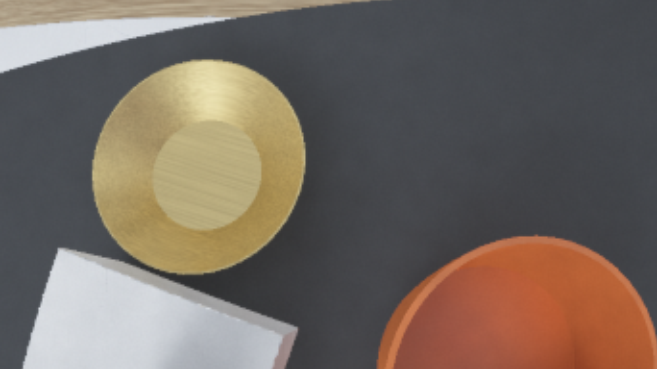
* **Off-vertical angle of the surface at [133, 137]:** 44°
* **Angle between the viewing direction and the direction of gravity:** 13°
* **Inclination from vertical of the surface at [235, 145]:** 90°
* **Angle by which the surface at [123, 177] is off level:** 46°
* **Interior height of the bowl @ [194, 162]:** 1.0 inches
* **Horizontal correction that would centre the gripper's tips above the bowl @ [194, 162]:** 4.3 inches
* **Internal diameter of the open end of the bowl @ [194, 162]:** 4.2 inches
